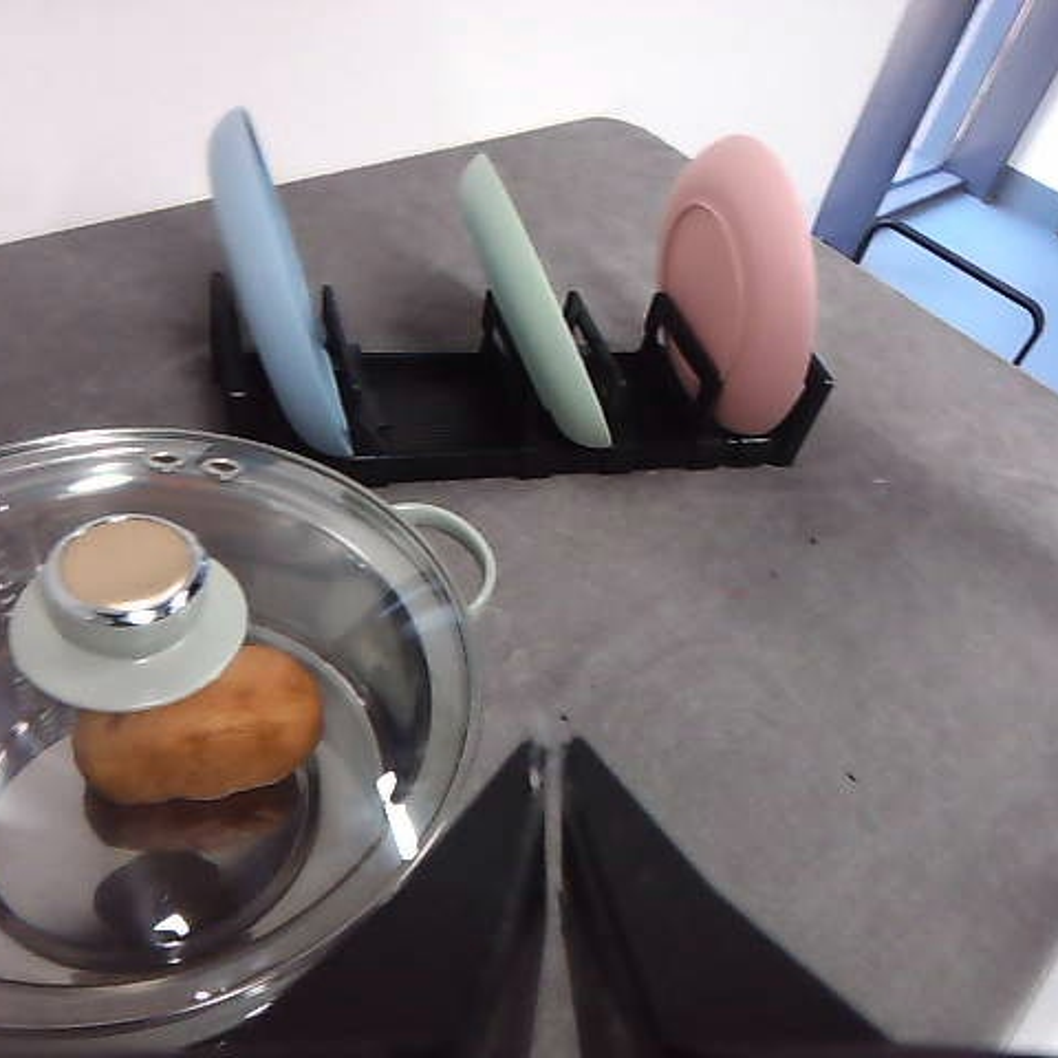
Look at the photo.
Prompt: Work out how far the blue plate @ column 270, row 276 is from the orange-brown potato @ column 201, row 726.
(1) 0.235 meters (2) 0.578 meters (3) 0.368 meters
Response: (1)

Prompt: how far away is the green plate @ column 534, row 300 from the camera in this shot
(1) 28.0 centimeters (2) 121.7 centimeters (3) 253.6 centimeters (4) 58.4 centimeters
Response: (4)

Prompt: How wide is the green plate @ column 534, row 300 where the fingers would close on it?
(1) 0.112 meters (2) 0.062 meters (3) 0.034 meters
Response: (3)

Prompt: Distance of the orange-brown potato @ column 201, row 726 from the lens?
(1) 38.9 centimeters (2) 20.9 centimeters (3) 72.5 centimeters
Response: (1)

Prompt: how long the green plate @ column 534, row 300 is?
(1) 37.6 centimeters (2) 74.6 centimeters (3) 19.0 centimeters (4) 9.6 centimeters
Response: (3)

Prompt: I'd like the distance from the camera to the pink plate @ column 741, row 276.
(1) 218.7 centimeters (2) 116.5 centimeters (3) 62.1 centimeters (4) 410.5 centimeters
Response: (3)

